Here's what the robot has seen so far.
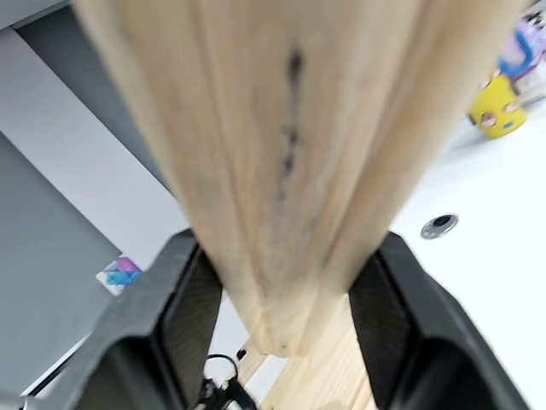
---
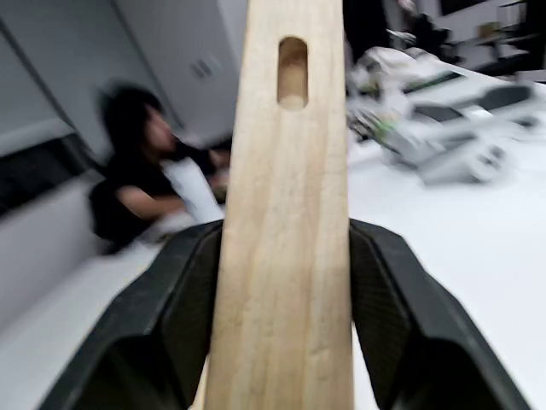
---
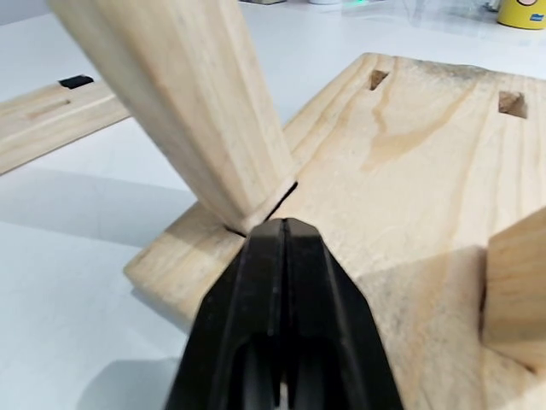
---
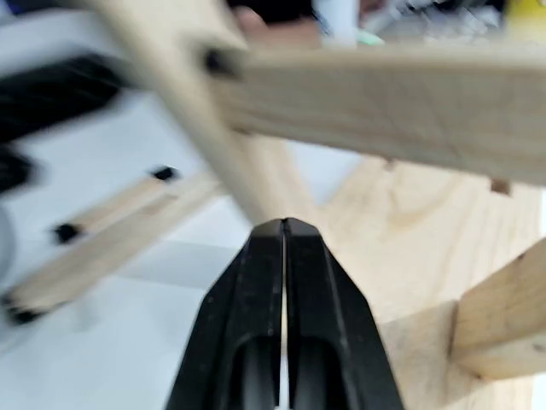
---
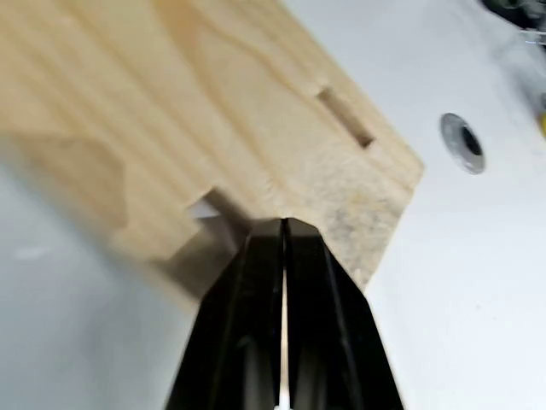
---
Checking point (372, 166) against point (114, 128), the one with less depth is point (114, 128).
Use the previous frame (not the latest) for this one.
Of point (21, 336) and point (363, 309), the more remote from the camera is point (21, 336).
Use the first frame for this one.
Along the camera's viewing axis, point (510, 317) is 22.4 cm out.
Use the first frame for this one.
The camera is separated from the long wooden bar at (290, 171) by 5.1 cm.
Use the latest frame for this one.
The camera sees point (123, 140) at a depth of 8.6 cm.
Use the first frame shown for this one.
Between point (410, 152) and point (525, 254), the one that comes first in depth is point (410, 152).
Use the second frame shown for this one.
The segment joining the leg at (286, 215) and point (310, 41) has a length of 6.2 cm.
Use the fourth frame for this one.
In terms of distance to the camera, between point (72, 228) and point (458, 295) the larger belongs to point (72, 228).
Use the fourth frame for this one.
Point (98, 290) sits 20.4 cm from the camera.
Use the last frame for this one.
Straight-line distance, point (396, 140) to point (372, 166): 2.8 cm.
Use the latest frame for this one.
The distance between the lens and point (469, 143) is 24.3 cm.
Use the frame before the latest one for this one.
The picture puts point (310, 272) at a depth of 6.5 cm.
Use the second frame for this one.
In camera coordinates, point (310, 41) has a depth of 9.0 cm.
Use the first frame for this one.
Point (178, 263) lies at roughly 6.2 cm from the camera.
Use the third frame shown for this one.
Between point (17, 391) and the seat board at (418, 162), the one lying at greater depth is the seat board at (418, 162).
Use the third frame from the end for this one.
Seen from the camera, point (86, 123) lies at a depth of 19.5 cm.
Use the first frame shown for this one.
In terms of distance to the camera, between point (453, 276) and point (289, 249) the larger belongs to point (453, 276).
